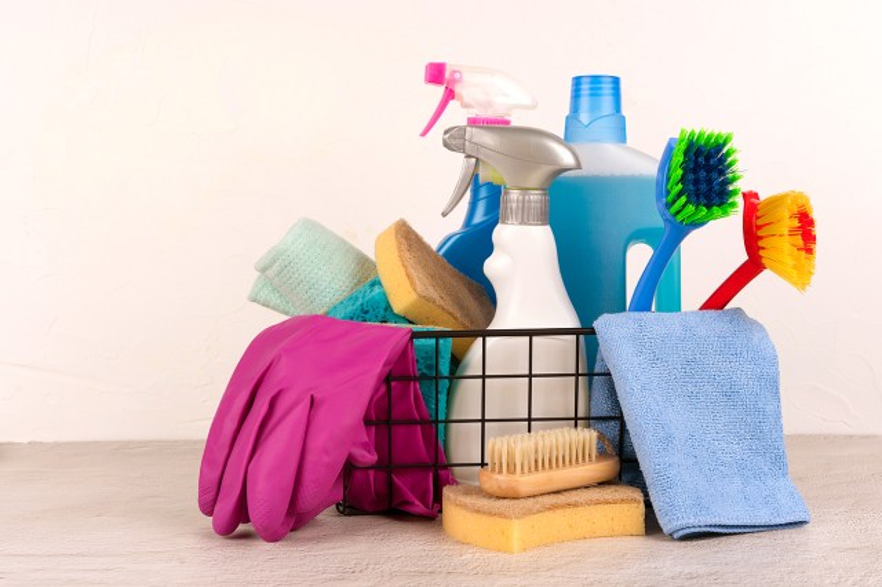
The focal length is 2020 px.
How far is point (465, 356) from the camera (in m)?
1.45
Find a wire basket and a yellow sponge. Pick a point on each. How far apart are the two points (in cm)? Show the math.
Wire basket: at (483, 422), depth ≈ 141.6 cm
Yellow sponge: at (542, 516), depth ≈ 134.3 cm
Offset in the image plane ≈ 6.9 cm
Depth offset = 141.6 - 134.3 = 7.3 cm
Total distance = sqrt(offset in the image plane^2 + depth offset^2) = sqrt(6.9^2 + 7.3^2) = 10.0 cm
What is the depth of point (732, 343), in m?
1.42
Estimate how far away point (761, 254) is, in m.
1.42
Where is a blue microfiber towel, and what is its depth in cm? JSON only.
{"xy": [703, 419], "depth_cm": 139.7}
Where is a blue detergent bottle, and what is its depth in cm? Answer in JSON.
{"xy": [605, 206], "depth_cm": 150.5}
